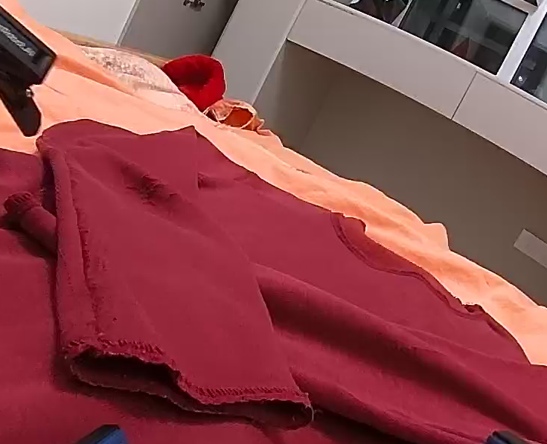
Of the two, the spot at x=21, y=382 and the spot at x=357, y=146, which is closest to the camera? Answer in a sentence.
Checking the spot at x=21, y=382 against the spot at x=357, y=146, the one with less depth is the spot at x=21, y=382.
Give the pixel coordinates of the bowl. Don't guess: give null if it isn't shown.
null
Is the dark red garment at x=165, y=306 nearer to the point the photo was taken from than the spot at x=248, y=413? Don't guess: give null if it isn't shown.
No
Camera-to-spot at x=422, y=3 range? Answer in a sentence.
The spot at x=422, y=3 appears at a camera distance of 247.1 cm.
